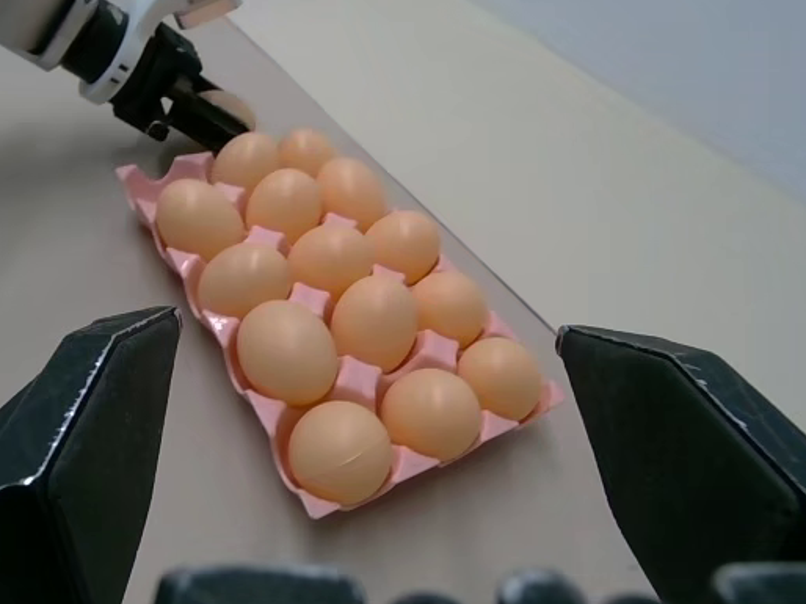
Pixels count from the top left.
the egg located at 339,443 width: 3.9cm
